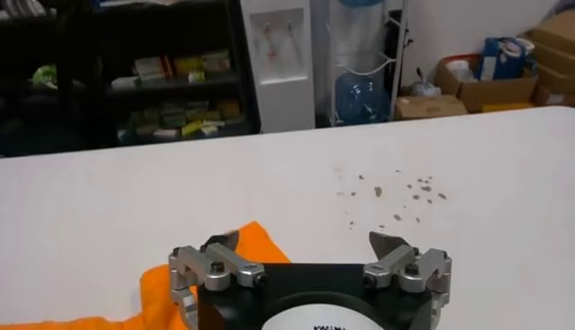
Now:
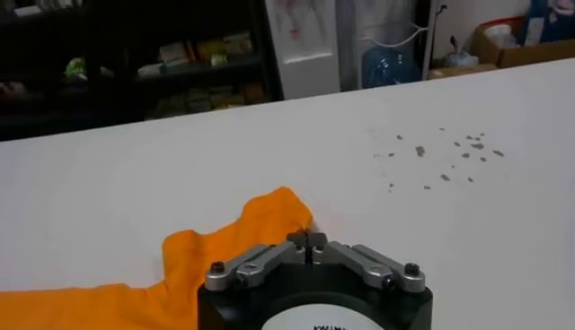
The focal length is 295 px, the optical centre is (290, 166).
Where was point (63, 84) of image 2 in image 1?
[28, 91]
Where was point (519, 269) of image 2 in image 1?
[451, 302]
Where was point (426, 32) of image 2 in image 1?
[394, 63]
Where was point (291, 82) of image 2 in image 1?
[267, 104]
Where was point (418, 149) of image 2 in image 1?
[376, 189]
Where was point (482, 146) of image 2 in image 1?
[430, 189]
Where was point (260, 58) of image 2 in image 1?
[237, 78]
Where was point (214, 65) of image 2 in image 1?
[191, 81]
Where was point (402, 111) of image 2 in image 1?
[364, 152]
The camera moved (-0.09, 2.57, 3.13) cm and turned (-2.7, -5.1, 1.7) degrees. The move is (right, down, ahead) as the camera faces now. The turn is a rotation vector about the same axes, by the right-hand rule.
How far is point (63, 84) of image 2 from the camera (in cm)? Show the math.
Same point in image 1: (28, 91)
Lens distortion: small
Corrected for the turn = (28, 91) rotated by (2.7, 5.1, -1.7) degrees = (67, 89)
Parallax in y = 89 - 84 = 5 px, too small to triangulate
Depth ≈ 147.3 cm
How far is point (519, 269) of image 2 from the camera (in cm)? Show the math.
Same point in image 1: (451, 302)
Lens distortion: small
Corrected for the turn = (451, 302) rotated by (2.7, 5.1, -1.7) degrees = (487, 287)
Parallax in x = 487 - 519 = -32 px
Pixels from centre = 487 - 290 = 197 px
Depth = (focal length · move right - pixels from centre · move ahead) / parallax = (295 · (-0.09) - 197 · 3.13) / (-32) = (-26.55 - 616.61) / (-32) = -643.16 / (-32) = 20.1 cm
